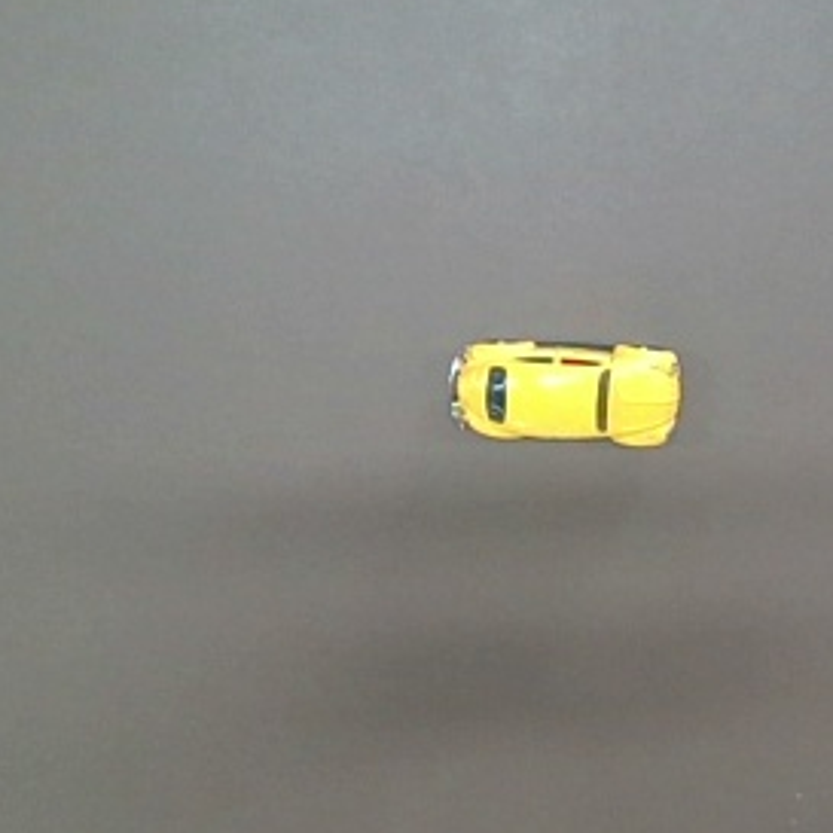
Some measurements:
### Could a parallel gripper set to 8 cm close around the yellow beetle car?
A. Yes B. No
A. Yes

